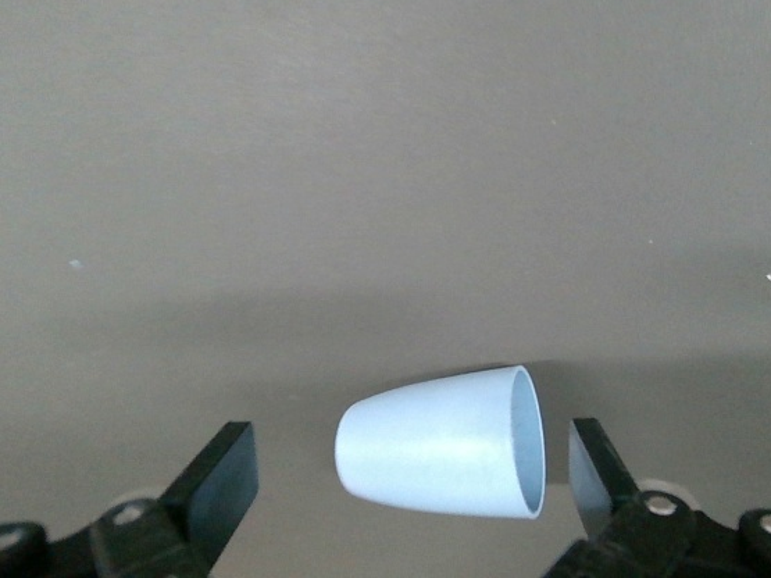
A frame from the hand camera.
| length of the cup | 11.6 centimeters |
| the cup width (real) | 6.8 centimeters |
